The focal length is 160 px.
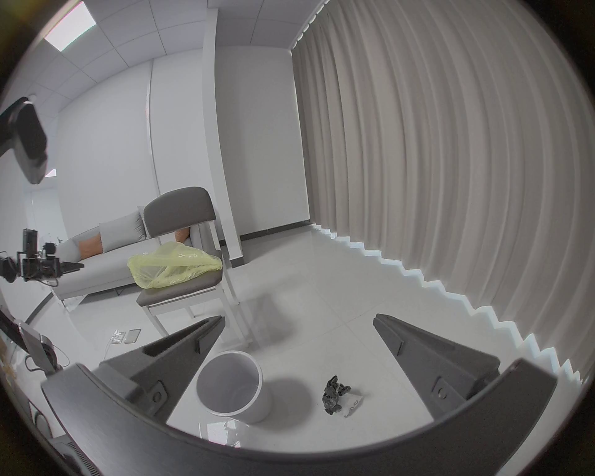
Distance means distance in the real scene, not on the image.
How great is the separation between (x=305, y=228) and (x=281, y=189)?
67.2cm

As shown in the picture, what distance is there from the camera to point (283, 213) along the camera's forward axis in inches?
91.25

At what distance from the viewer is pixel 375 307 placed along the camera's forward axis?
0.851 meters

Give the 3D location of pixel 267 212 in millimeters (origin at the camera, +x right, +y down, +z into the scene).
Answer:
(-415, -371, 2223)

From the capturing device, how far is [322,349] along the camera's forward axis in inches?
26.21

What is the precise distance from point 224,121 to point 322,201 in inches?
64.33

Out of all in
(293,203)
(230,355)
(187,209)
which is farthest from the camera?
(293,203)

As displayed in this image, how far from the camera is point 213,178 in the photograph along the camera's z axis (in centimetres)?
124.6

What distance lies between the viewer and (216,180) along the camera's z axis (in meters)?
1.260

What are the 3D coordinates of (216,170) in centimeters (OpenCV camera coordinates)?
(-69.1, -58.4, 123.5)

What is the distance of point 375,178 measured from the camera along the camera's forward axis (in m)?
1.209

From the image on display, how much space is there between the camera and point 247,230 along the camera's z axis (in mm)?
2205

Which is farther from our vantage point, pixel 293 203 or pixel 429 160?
pixel 293 203

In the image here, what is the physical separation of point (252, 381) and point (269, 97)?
281.9 centimetres

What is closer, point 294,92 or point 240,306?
point 240,306

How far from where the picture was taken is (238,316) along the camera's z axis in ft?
3.027

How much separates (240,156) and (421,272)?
7.502 ft

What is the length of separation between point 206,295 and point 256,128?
83.17 inches

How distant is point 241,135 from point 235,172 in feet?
1.597

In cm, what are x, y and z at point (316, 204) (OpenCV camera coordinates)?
(26.8, -48.0, 222.7)

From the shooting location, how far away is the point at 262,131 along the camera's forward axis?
1874 mm

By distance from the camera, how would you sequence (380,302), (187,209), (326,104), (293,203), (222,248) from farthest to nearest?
1. (293,203)
2. (222,248)
3. (326,104)
4. (380,302)
5. (187,209)
